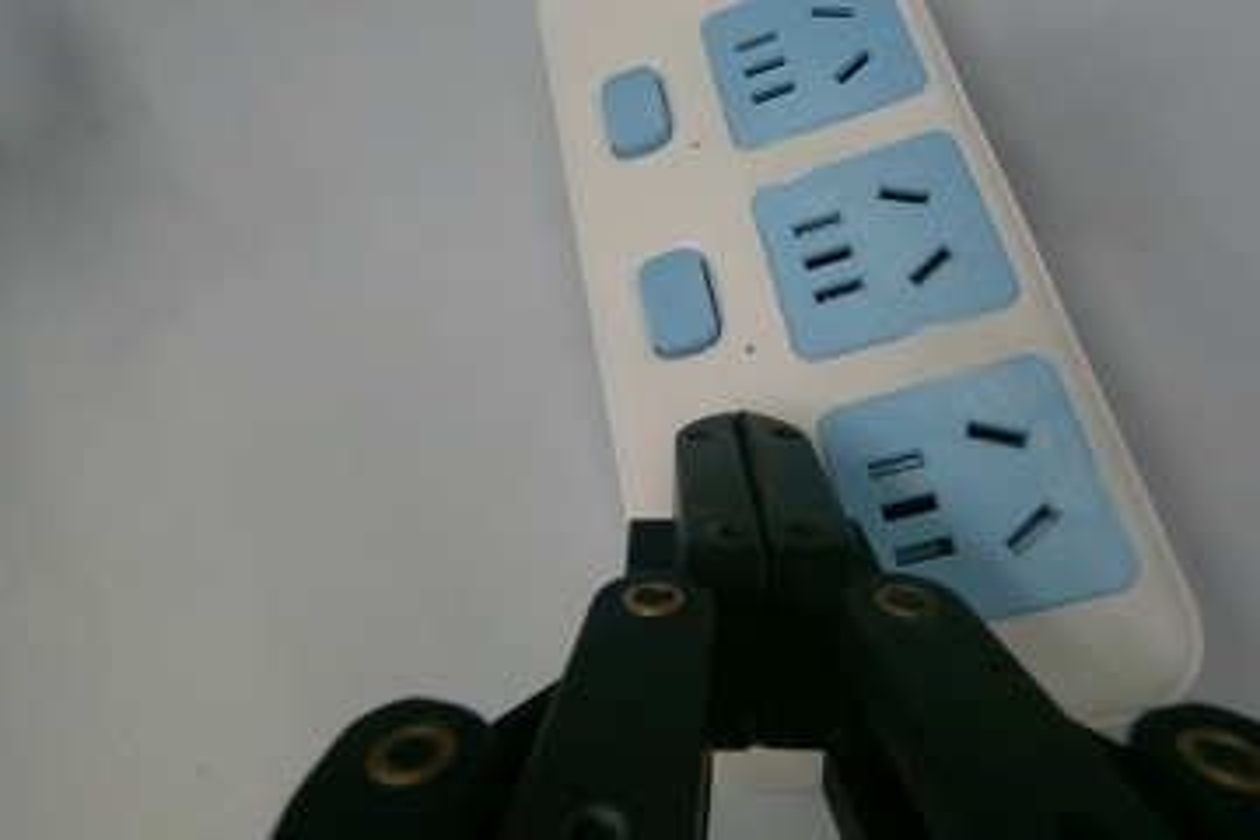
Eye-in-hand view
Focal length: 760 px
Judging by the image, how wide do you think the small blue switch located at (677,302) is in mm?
11

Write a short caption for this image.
A black gripper reaches over a white power strip with blue sockets and switches.

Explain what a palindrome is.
A palindrome is a word or phrase that reads the same forwards and backwards, such as "level".

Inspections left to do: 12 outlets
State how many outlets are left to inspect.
There are 12 outlets left to inspect.

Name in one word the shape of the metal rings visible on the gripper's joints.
Round

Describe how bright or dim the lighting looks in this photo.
The lighting is fairly dim and soft, giving the scene a greyish look.

